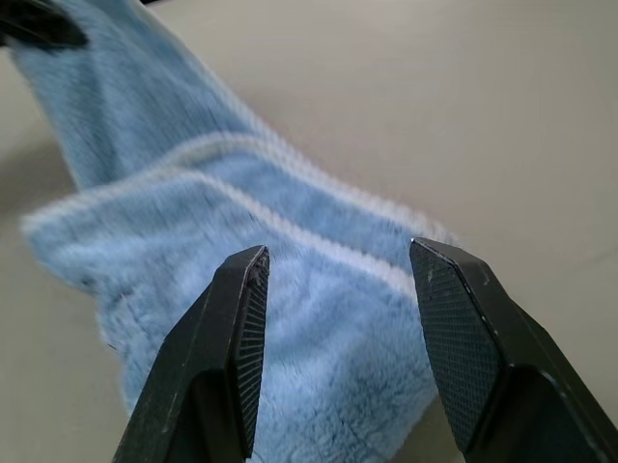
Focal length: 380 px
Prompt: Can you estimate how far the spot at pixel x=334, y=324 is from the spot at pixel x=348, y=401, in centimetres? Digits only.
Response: 2.8

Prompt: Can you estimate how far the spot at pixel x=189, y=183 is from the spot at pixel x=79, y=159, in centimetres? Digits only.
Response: 6.6

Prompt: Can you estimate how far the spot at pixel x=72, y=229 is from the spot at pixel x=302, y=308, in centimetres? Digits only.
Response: 11.0

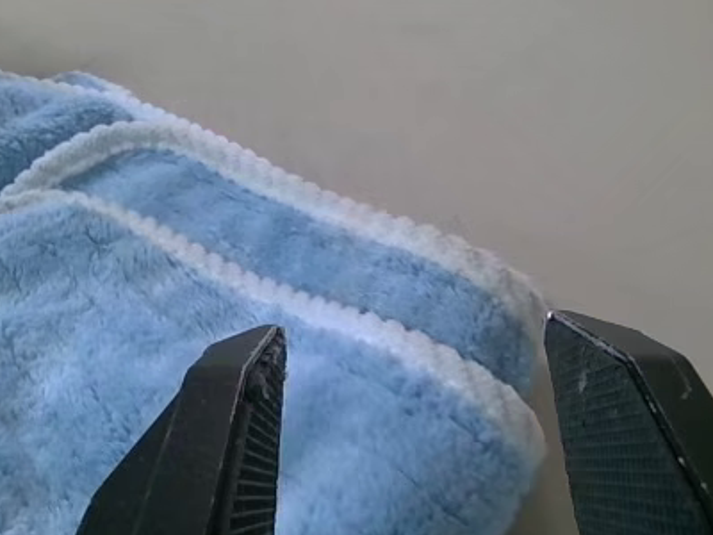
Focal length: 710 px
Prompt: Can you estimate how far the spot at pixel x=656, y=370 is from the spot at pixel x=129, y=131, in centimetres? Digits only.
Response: 15.4

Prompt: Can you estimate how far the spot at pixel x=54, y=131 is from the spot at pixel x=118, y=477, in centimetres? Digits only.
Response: 15.2

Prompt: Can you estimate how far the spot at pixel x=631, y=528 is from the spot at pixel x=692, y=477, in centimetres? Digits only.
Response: 1.2

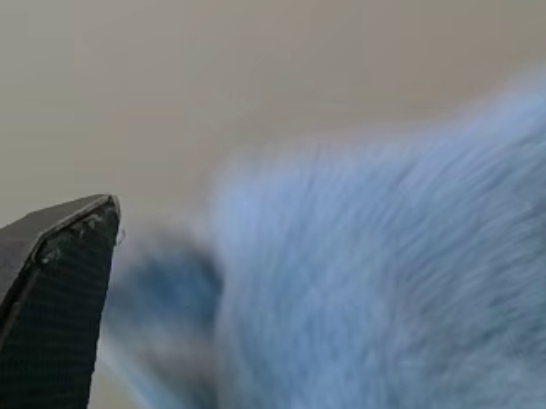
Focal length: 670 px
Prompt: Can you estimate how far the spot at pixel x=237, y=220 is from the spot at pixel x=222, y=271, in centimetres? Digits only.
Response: 0.8

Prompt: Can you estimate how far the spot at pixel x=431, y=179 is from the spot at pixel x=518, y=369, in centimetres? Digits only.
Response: 3.0

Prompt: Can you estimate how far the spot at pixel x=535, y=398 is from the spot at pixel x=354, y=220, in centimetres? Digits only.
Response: 3.4

